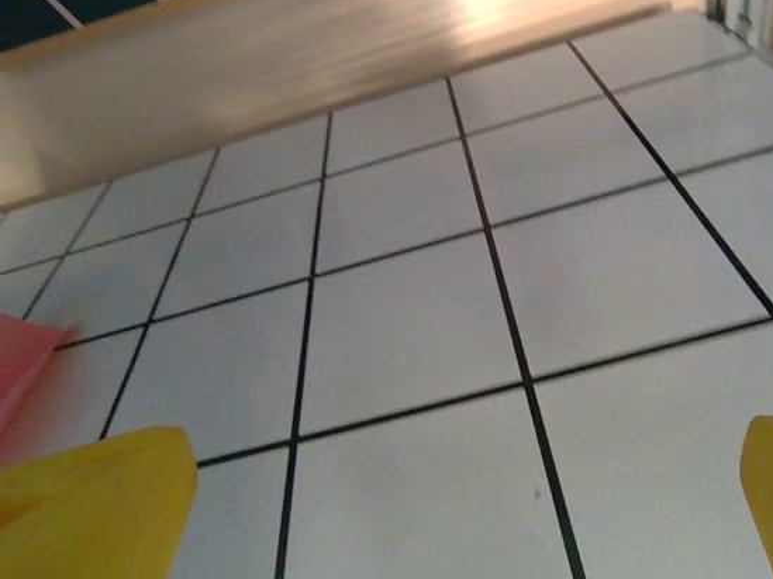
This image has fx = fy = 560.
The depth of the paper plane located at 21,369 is 29.2 centimeters.
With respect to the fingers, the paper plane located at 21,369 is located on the left.
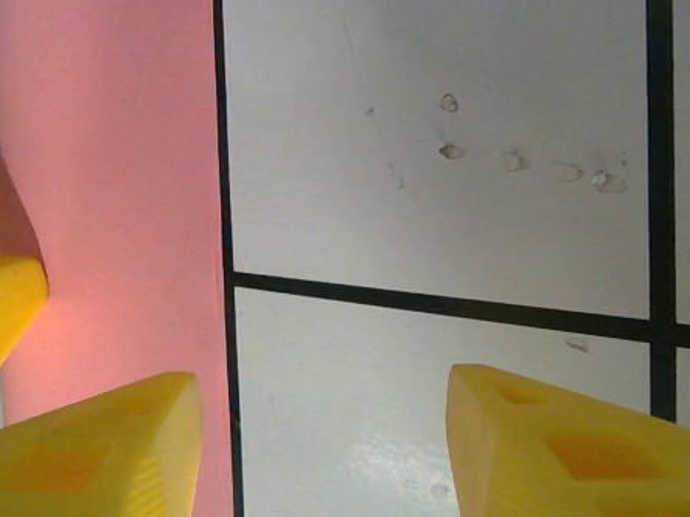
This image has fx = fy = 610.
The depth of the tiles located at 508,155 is 11.6 centimeters.
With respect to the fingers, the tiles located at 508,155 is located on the right.
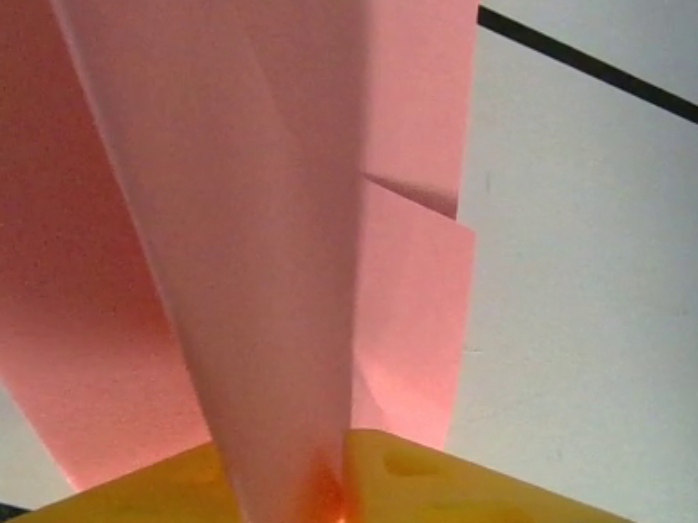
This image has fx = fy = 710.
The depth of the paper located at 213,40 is 10.8 centimeters.
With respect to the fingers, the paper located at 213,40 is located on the left.
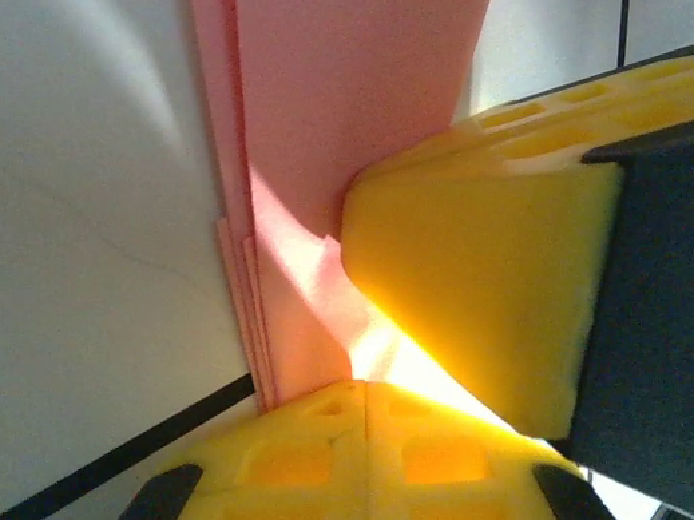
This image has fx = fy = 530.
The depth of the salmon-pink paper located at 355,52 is 7.5 centimeters.
